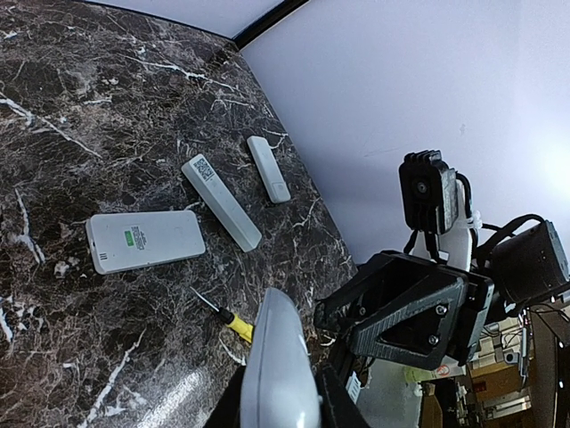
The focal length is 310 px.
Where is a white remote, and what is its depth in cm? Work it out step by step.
Location: (264, 158)
Edge pixels: (254, 137), (282, 201)
Size in the image = √((282 − 254)² + (201 − 137)²) = 70 px
Real size ≈ 13.2 cm
Depth = focal length × real size / size in the image = 310 × 13.2 / 70 = 58.5 cm
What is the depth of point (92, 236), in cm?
24.0
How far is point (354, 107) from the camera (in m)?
0.718
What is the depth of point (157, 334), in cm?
26.9
